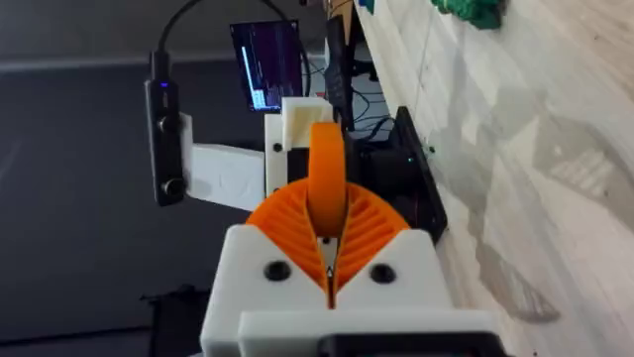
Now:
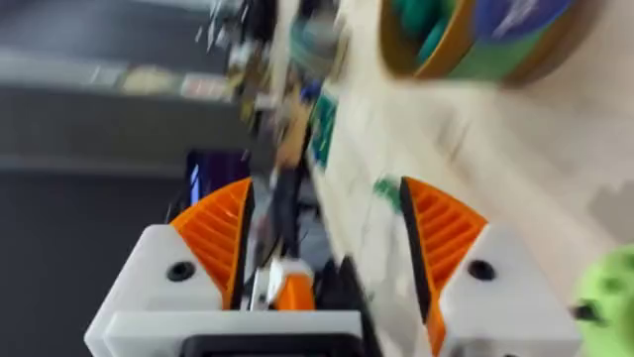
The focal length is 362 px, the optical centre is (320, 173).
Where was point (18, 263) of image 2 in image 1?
[110, 155]
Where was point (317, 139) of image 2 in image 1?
out of view
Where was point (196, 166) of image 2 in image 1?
[243, 45]
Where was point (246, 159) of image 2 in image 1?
[295, 25]
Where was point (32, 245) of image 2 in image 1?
[117, 138]
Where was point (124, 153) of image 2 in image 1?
[177, 42]
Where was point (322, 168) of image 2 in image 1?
[370, 9]
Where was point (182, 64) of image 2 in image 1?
out of view
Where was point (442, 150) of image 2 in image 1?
out of view
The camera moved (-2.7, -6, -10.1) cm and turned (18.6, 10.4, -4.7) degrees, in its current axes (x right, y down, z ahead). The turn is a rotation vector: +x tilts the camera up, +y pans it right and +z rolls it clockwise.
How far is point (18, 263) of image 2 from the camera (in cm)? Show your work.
Same point in image 1: (110, 155)
Lens distortion: small
Without the rotation = (110, 155) rotated by (-18.6, -10.4, 4.7) degrees = (-1, 258)
Shift in x = -1 - 18 = -19 px
Pixels from centre = -1 - 320 = -321 px
Depth = (focal length * move right - pixels from centre * move ahead) / shift = (362 * (-2.7) - (-321) * (-10.1)) / (-19) = (-977.4 - 3242.1) / (-19) = -4219.5 / (-19) = 222.1 cm
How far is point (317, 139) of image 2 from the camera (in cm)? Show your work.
Same point in image 1: out of view, so can't triangulate
Estimated depth ~ 88.7 cm
